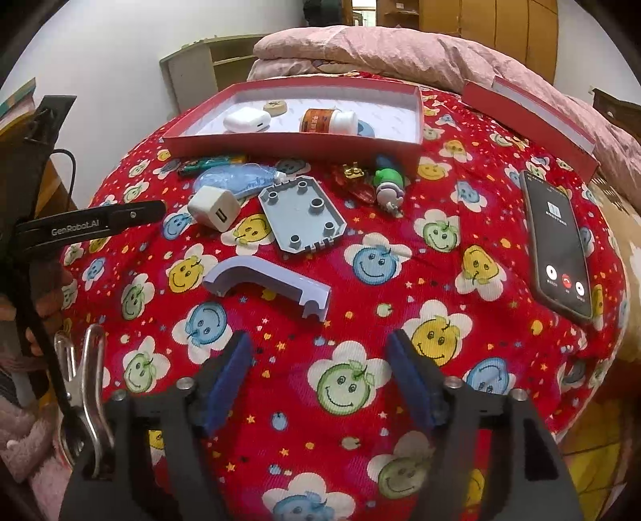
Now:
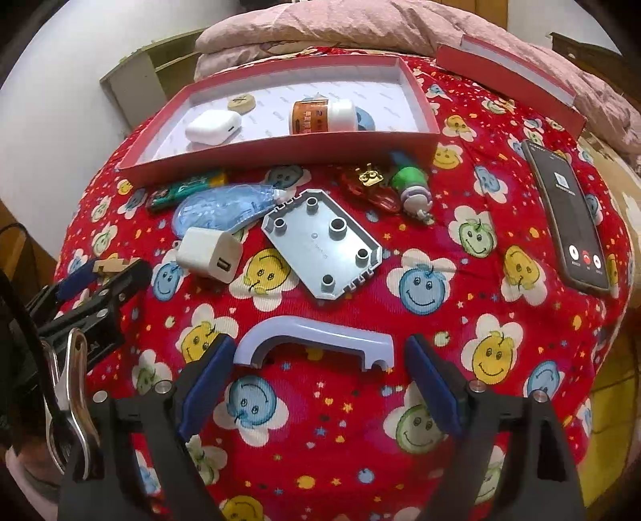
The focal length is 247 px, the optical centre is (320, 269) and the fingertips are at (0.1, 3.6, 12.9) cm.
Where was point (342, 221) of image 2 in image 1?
[321, 200]
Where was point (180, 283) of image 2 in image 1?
[185, 228]
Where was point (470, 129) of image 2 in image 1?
[467, 153]
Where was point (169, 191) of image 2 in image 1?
[198, 162]
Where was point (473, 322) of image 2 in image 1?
[419, 303]
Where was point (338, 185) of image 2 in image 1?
[329, 178]
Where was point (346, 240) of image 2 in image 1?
[321, 217]
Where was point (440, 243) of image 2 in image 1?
[403, 233]
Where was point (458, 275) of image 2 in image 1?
[412, 260]
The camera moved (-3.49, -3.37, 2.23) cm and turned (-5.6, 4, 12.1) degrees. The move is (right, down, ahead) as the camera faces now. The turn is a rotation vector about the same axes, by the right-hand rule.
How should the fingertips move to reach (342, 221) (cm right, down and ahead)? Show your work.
Same point in image 1: (321, 200)
Lens distortion: small
Without the rotation = (321, 200) rotated by (5.6, -4, -12.1) degrees = (286, 176)
Parallax in x = 286 − 342 = -56 px
Pixels from centre = 286 − 320 = -34 px
Depth = (focal length × move right − pixels from centre × move ahead) ÷ parallax = (247 × (-3.49) − (-34) × 2.23) ÷ (-56) = (-862.03 − (-75.82)) ÷ (-56) = -786.21 ÷ (-56) = 14.0 cm
Right of the camera = (x − centre x) × depth ÷ focal length = (342 − 320) × 14.0 ÷ 247 = 1.2 cm
Down from the camera = (y − centre y) × depth ÷ focal length = (221 − 269) × 14.0 ÷ 247 = -2.7 cm
Offset = (right, down, depth) − fingertips = (1.2, -2.7, 14.0) − (0.1, 3.6, 12.9) = (1.1, -6.3, 1.1) cm
If I closed now, would that point be between the fingertips? no
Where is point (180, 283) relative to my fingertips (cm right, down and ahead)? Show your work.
Same point in image 1: (185, 228)
Lens distortion: too large to triangulate
Estimated depth ≈ 14.3 cm
Right of the camera ≈ -9.2 cm
Down from the camera ≈ 1.0 cm
Offset = (right, down, depth) − fingertips = (-9.2, 1.0, 14.3) − (0.1, 3.6, 12.9) = (-9.3, -2.6, 1.4) cm
If I closed now, would that point be between the fingertips? no
